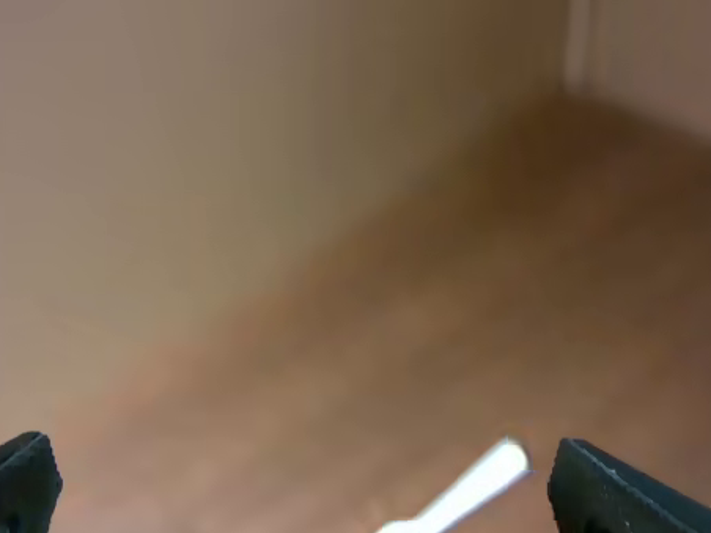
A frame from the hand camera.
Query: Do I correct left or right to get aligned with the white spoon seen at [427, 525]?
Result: Should be right.
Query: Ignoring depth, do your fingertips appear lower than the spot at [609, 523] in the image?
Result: No.
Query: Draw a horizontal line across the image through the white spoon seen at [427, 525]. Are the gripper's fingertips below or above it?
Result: The gripper's fingertips appear above the white spoon seen at [427, 525] in the image.
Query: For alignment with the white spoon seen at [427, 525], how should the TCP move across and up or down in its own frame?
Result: Move 10.2 cm to the right and 29.6 cm down.
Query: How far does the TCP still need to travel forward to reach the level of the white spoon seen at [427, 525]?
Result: Estimated 22.6 cm.
